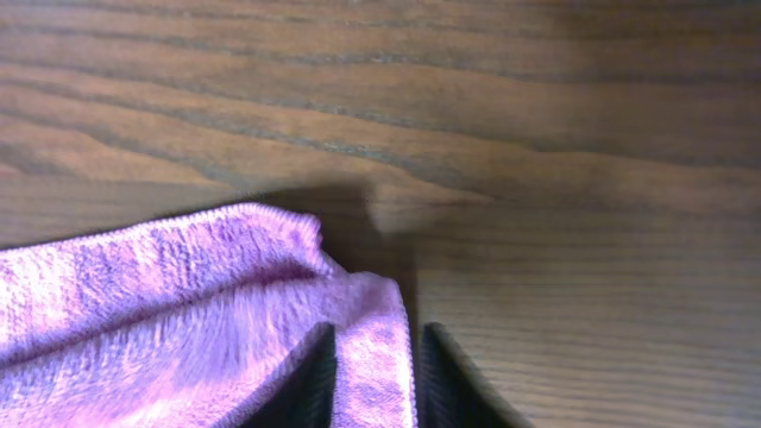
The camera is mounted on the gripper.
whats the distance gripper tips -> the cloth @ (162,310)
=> 9.9 centimetres.
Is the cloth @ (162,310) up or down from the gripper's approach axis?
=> Down.
